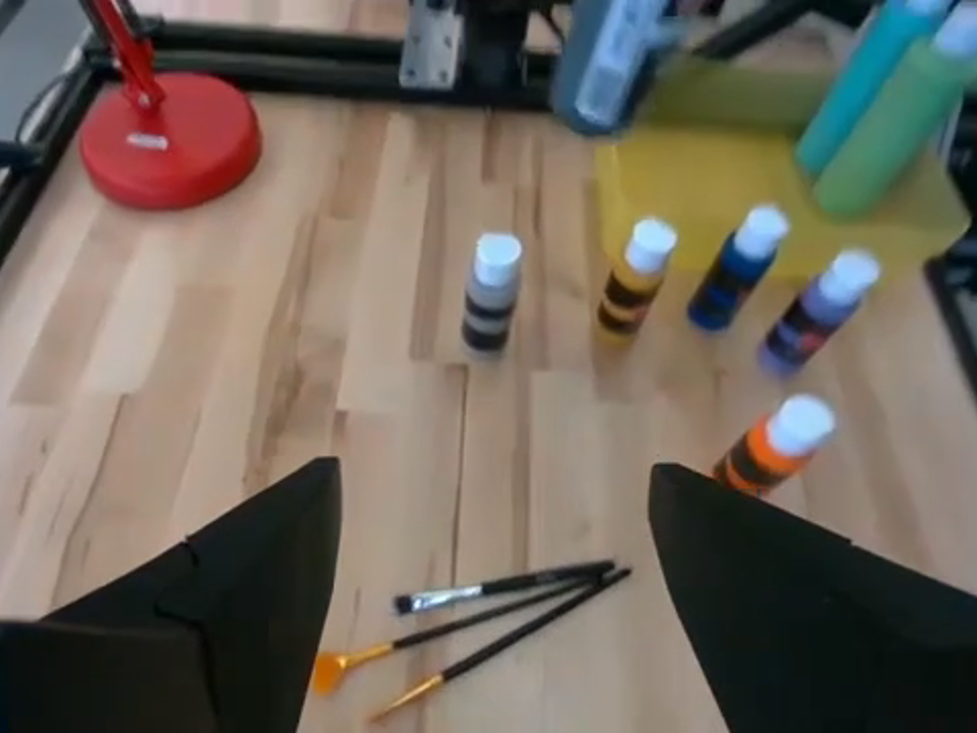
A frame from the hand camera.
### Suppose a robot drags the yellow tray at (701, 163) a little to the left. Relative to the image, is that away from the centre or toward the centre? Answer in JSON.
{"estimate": "toward the centre"}

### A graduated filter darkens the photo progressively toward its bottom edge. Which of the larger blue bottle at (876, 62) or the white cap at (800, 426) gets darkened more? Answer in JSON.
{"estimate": "the white cap"}

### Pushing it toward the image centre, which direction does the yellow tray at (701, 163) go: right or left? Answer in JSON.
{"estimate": "left"}

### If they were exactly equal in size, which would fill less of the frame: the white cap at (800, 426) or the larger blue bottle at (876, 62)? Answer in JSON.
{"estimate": "the larger blue bottle"}

